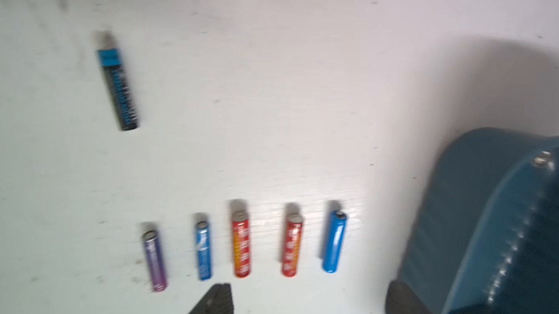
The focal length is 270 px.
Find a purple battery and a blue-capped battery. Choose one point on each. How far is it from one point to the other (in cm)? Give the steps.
Purple battery: pixel (153, 250), depth: about 18.3 cm
Blue-capped battery: pixel (334, 242), depth: about 21.6 cm
Offset across the image: about 12.5 cm
Depth offset = 21.6 - 18.3 = 3.3 cm
Distance = sqrt(offset across the image^2 + depth offset^2) = sqrt(12.5^2 + 3.3^2) = 12.9 cm
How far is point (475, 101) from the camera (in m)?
0.223
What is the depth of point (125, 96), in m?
0.157
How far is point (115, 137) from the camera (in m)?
0.164
